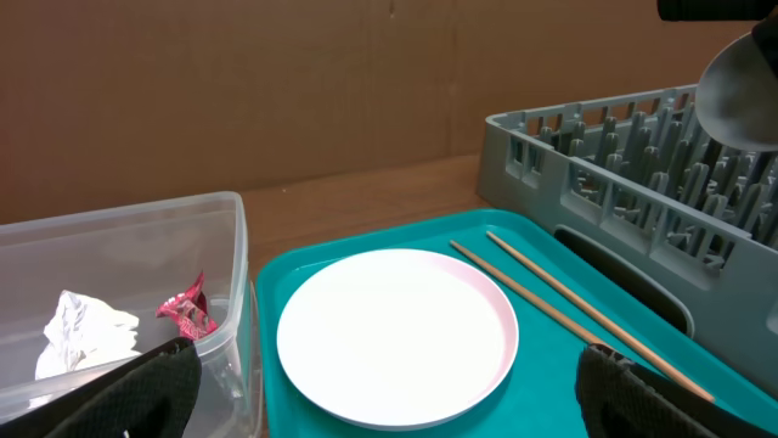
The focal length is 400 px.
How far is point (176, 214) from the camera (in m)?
0.328
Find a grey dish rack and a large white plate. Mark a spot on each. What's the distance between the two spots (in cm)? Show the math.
Grey dish rack: pixel (654, 200), depth ~ 30.8 cm
Large white plate: pixel (398, 326), depth ~ 32.4 cm
Offset in the image plane ~ 22.6 cm
Depth offset = 32.4 - 30.8 = 1.6 cm
Straight-line distance = sqrt(offset in the image plane**2 + depth offset**2) = sqrt(22.6**2 + 1.6**2) = 22.7 cm
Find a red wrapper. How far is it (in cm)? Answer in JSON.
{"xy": [185, 308], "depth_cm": 29.0}
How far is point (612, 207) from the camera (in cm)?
35.5
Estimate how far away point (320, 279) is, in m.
0.358
